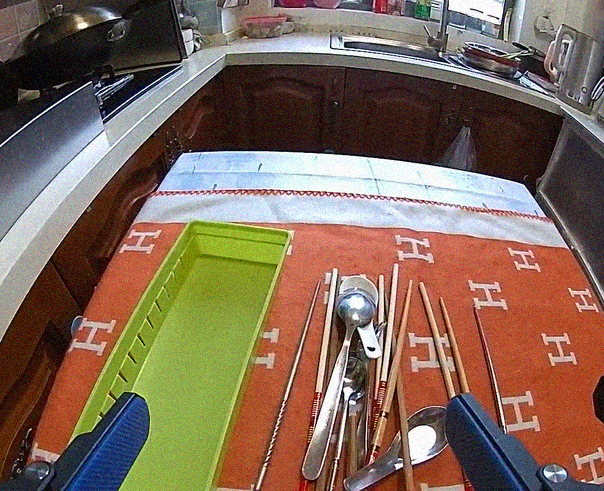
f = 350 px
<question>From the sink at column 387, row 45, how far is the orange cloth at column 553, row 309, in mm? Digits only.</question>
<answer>1199</answer>
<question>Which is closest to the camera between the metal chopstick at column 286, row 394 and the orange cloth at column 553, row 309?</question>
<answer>metal chopstick</answer>
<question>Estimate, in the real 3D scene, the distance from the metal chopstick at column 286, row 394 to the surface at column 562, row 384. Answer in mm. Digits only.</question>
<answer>298</answer>
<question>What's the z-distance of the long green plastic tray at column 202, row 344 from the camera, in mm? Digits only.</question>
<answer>317</answer>
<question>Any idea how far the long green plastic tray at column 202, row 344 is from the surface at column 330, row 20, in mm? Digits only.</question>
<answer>1444</answer>
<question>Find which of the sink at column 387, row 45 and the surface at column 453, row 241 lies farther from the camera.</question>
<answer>sink at column 387, row 45</answer>
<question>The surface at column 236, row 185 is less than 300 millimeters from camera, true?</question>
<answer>no</answer>
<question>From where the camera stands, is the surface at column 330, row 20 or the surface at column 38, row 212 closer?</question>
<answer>surface at column 38, row 212</answer>
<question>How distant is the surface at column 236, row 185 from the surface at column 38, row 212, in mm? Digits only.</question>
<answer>292</answer>
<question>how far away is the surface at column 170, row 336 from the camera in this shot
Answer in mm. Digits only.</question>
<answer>321</answer>
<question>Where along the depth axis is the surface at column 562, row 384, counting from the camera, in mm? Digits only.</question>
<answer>285</answer>
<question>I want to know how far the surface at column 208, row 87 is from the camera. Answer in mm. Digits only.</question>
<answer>856</answer>
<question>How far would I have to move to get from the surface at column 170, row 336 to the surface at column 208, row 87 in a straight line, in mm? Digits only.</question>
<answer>751</answer>
